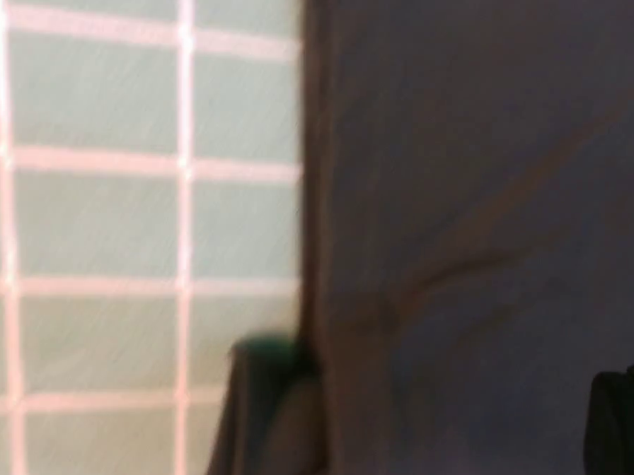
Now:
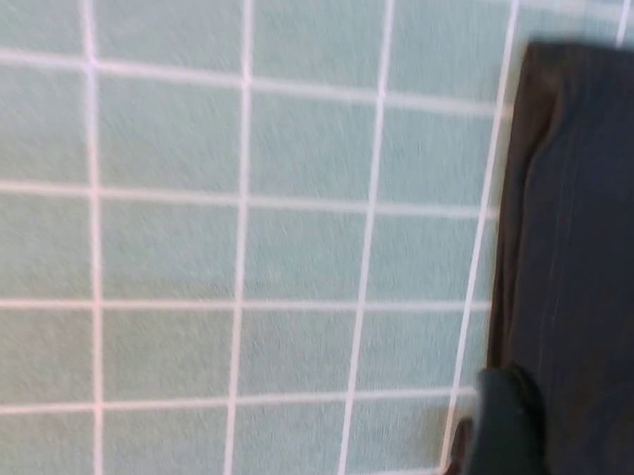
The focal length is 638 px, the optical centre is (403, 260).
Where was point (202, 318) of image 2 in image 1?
out of view
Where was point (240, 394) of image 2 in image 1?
out of view
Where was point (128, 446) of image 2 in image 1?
out of view
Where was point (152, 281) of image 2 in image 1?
out of view
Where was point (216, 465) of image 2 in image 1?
out of view
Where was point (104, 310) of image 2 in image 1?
out of view
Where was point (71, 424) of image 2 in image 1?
out of view
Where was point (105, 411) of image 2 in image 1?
out of view
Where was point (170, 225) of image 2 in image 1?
out of view
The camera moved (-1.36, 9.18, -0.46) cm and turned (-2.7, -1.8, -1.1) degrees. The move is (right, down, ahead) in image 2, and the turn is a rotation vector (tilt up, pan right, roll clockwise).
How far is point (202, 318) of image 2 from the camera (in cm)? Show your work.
Same point in image 1: out of view, so can't triangulate
Depth: about 23.8 cm
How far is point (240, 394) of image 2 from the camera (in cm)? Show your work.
Same point in image 1: out of view, so can't triangulate
Depth: about 25.2 cm
